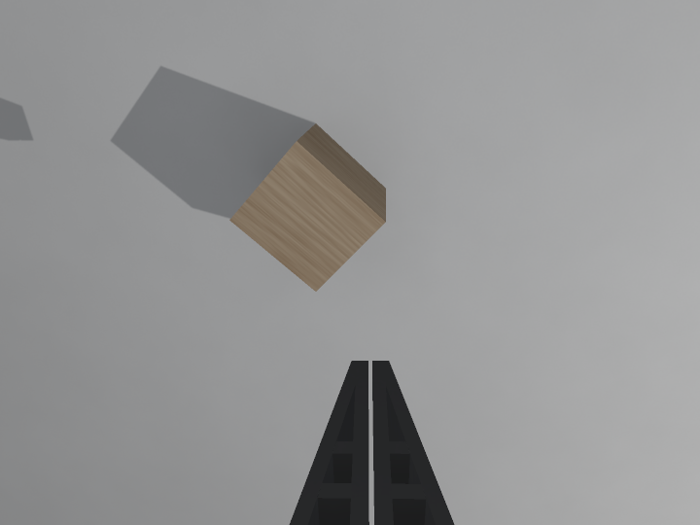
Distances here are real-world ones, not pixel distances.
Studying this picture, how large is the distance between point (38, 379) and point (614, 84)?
1.009ft

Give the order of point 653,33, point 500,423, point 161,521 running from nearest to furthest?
point 653,33, point 500,423, point 161,521

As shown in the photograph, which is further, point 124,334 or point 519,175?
point 124,334

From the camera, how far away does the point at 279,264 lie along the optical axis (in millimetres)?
222

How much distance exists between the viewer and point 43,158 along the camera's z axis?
0.210 meters

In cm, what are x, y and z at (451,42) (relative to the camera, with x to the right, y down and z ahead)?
(3.8, -8.3, 18.1)

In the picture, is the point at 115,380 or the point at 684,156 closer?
the point at 684,156

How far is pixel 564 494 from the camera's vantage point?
0.264m

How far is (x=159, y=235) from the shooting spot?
221mm

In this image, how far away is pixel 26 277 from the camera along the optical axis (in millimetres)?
234

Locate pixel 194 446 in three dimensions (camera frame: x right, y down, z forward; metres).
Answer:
(-0.087, 0.103, 0.269)

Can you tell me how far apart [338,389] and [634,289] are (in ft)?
0.480

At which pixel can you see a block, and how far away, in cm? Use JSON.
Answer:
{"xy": [314, 208], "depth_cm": 16.2}

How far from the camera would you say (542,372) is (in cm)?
23.5

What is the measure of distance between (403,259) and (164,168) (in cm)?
11.2

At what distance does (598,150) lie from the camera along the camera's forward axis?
19.3 centimetres

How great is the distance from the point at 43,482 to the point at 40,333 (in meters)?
0.108

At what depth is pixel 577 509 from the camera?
0.878 ft
